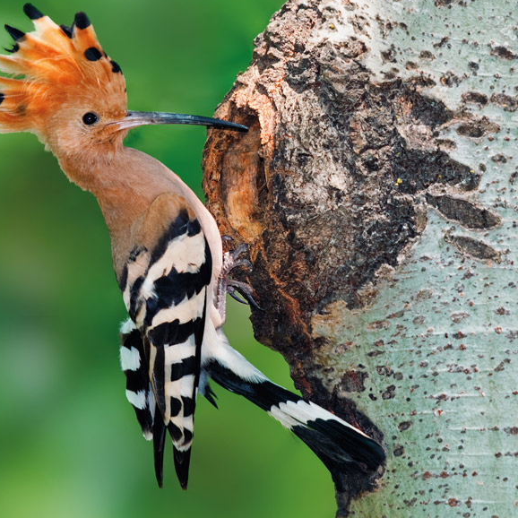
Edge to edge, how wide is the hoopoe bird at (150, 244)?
0.076 m.

